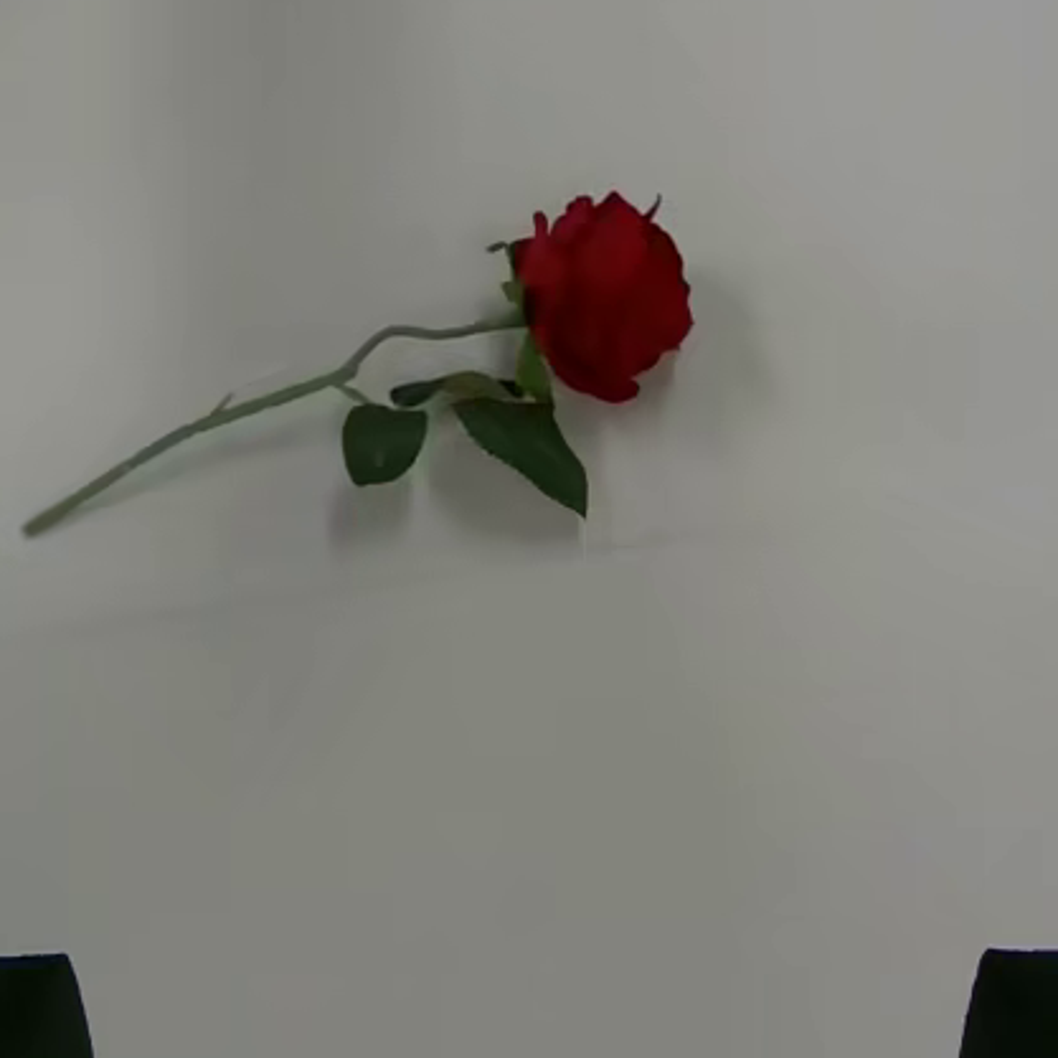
- longest side of the big leaf @ (x=529, y=440): 54 mm
